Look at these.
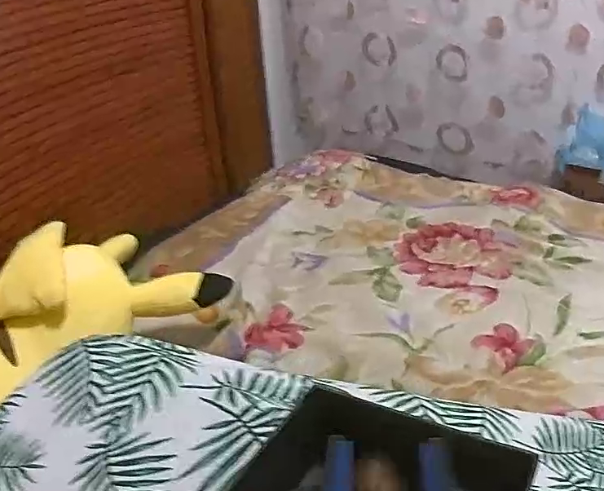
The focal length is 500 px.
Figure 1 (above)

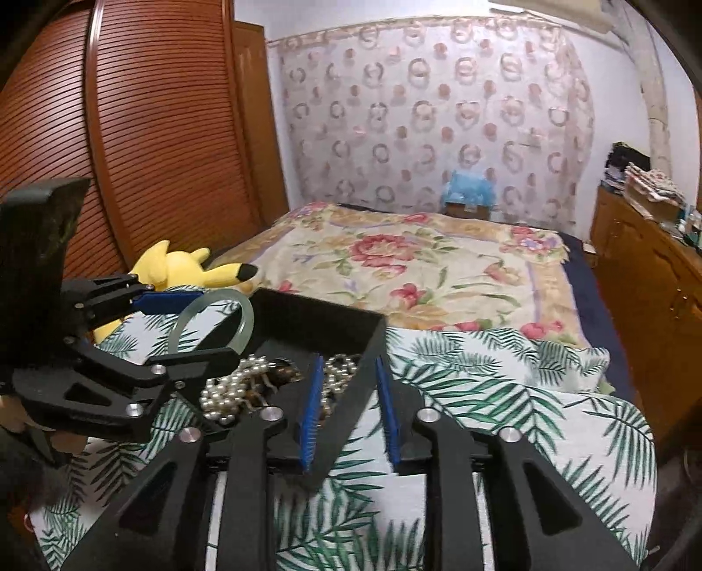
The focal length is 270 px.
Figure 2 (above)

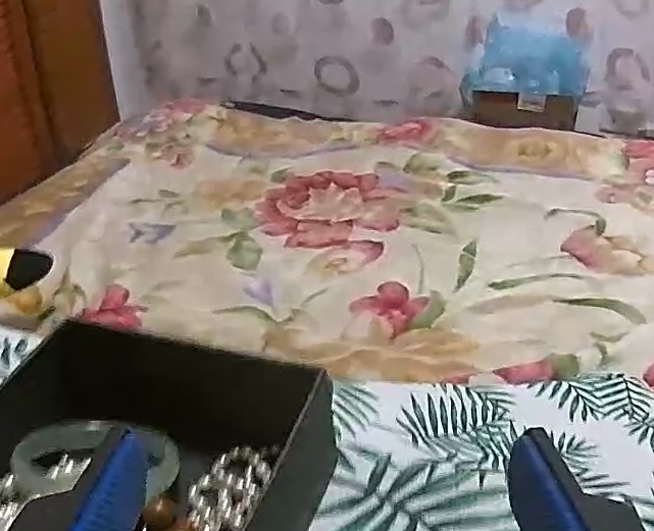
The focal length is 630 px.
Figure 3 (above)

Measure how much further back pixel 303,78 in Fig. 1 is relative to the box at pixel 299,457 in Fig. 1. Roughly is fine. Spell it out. one thousand nine hundred ninety-four millimetres
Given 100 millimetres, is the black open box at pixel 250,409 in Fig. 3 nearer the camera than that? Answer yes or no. no
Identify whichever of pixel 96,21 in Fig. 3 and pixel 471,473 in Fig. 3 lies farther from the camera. pixel 96,21 in Fig. 3
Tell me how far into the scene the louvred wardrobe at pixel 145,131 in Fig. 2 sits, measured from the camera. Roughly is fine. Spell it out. six hundred twenty-nine millimetres
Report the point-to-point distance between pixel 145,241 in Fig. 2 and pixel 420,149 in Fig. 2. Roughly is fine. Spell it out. one thousand seven hundred twenty-seven millimetres
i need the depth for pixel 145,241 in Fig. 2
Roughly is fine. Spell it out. seven hundred seventy-two millimetres
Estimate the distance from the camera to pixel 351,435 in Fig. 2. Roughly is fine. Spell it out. one hundred seventy-nine millimetres
